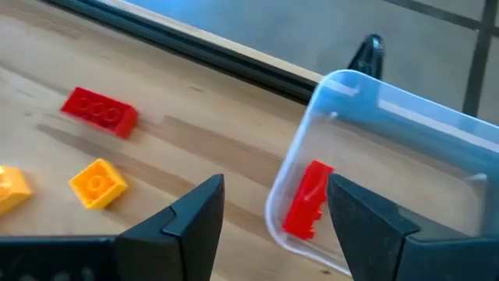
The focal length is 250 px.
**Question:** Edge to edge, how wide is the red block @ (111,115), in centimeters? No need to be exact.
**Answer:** 3 cm

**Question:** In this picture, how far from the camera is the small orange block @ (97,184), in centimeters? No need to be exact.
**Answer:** 23 cm

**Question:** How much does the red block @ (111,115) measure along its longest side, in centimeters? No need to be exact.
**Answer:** 7 cm

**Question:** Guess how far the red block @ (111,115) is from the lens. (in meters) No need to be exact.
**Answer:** 0.25 m

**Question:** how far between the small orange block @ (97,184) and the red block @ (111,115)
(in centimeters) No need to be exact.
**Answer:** 7 cm

